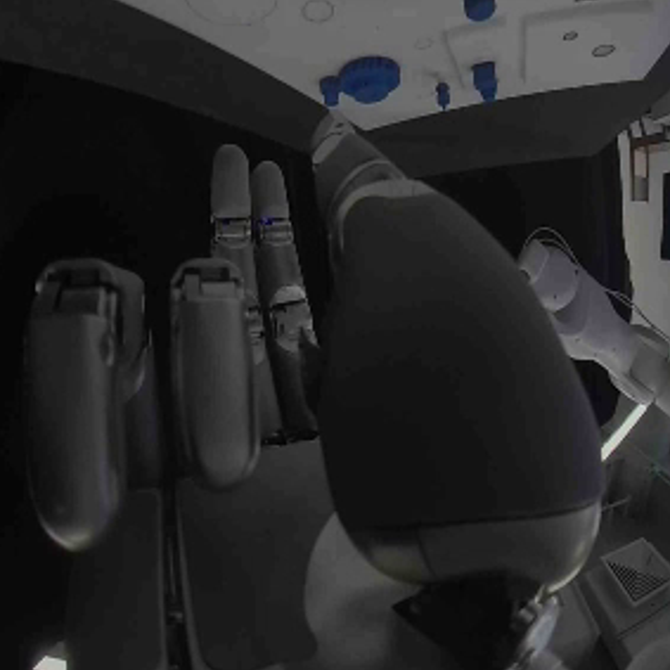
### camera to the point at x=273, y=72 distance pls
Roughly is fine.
Roughly 0.25 m

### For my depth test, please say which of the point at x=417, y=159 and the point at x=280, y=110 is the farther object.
The point at x=417, y=159

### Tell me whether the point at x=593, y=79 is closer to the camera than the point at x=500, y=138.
Yes

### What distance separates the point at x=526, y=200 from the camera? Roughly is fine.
Roughly 1.26 m

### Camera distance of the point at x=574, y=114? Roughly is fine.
Roughly 0.36 m

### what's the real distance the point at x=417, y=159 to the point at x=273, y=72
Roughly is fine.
Roughly 0.45 m

